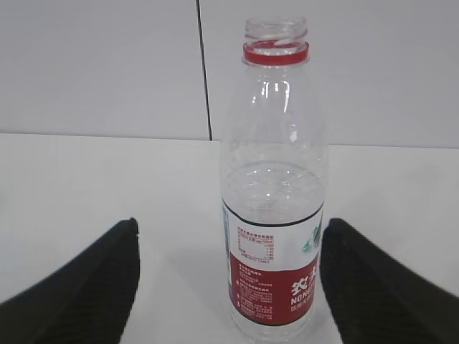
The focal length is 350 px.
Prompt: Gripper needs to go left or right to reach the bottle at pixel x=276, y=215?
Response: Right

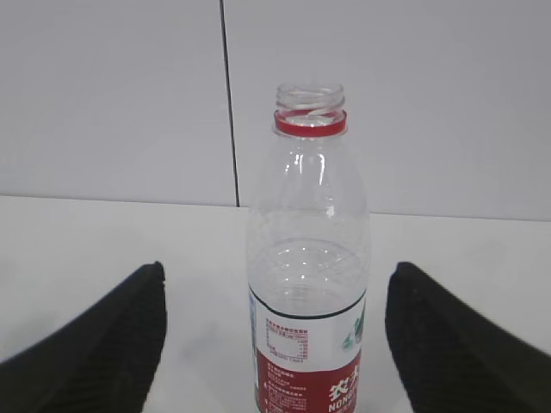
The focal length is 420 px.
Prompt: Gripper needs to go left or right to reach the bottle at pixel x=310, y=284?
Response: Right

